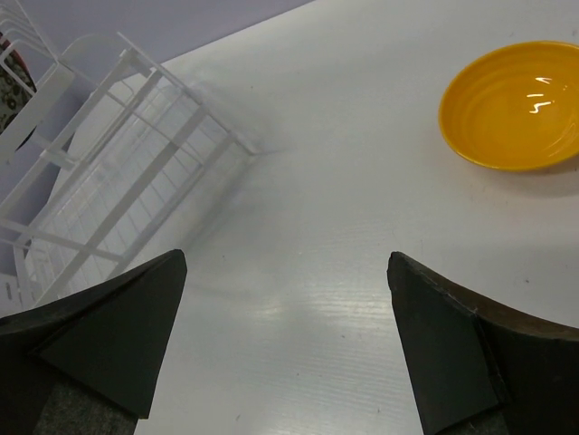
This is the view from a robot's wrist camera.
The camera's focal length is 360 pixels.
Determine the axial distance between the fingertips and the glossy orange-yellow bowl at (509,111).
~20.6 centimeters
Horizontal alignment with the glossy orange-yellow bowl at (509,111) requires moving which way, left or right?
right
